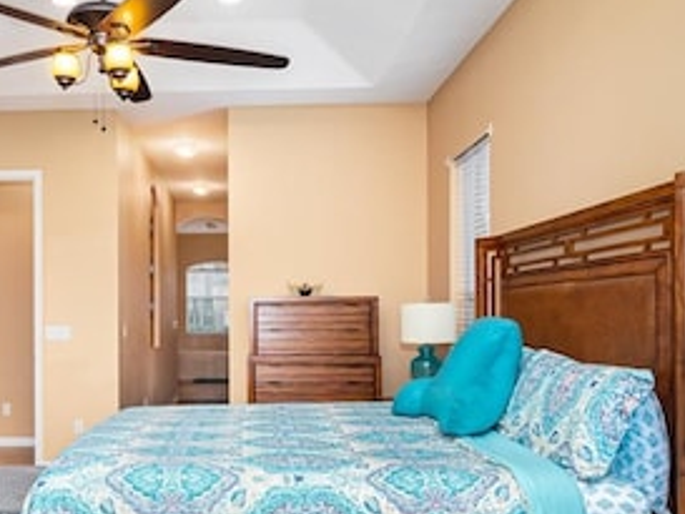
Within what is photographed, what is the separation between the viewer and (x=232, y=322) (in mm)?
5693

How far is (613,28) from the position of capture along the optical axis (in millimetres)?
3171

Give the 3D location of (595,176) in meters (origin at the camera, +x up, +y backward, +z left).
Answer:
(0.31, -3.30, -1.00)

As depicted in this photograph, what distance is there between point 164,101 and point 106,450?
11.6 ft

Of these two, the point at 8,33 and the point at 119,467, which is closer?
the point at 119,467

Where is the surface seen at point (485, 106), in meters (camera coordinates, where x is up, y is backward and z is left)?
(0.86, -4.68, -0.79)

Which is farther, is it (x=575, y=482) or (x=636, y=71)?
(x=636, y=71)

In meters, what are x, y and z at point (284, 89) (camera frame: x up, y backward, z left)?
(1.17, -5.37, 0.44)

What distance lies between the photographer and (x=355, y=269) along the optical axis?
588 cm

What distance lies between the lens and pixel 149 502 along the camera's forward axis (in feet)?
6.84

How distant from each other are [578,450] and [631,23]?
1617 mm

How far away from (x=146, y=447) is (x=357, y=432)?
901 mm

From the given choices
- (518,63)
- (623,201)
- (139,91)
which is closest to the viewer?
(623,201)

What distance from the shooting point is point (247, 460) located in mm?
2387

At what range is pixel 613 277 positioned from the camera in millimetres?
2921

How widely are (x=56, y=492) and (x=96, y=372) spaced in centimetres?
365

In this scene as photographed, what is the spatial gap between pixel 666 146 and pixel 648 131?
13cm

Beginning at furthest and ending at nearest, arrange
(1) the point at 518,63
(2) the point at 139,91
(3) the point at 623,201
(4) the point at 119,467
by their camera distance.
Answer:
(1) the point at 518,63 → (2) the point at 139,91 → (3) the point at 623,201 → (4) the point at 119,467

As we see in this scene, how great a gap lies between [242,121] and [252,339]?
67.8 inches

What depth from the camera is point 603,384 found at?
244 cm

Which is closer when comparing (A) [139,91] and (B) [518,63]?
(A) [139,91]

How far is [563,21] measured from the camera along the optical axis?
11.9 ft

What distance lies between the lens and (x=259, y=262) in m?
5.78
